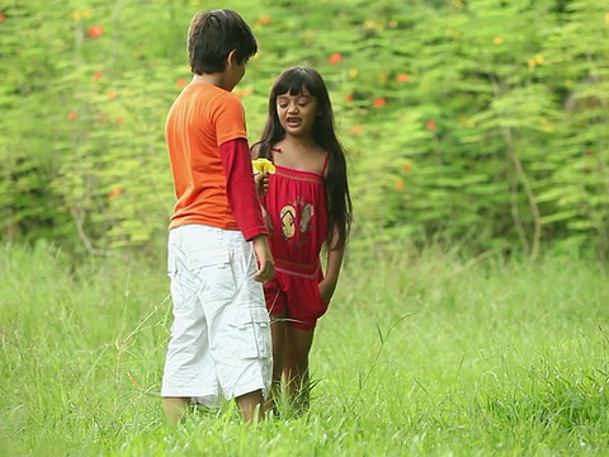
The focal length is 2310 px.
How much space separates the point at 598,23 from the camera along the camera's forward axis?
69.8ft

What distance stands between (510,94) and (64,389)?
14.0 m

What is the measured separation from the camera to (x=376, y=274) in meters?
19.2

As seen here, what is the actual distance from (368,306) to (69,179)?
7.10 m

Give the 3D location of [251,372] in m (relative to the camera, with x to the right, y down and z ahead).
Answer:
(-0.20, 0.55, 8.85)

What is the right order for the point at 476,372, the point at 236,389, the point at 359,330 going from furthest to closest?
the point at 359,330
the point at 476,372
the point at 236,389

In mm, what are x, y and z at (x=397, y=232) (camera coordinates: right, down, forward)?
(998, 48, 24711)

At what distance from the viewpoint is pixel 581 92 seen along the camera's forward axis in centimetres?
2326

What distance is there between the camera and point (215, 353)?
29.4ft

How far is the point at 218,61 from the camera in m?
9.05

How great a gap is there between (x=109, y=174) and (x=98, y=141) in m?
1.78

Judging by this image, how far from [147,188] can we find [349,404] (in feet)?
36.0

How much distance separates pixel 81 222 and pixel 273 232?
46.5 feet

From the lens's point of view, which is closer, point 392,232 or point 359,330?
point 359,330

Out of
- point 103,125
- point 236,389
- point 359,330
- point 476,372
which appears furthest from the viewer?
point 103,125

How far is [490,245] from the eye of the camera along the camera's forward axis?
2619 cm

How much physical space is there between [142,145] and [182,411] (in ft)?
40.3

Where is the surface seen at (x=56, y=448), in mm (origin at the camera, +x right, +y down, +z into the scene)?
(-900, 799, 8391)

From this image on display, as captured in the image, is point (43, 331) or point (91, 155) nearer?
point (43, 331)

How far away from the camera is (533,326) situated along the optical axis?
49.0 ft

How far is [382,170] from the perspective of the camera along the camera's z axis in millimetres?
23010

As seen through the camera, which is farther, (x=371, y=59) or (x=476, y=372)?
(x=371, y=59)

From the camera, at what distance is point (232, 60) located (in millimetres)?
9081
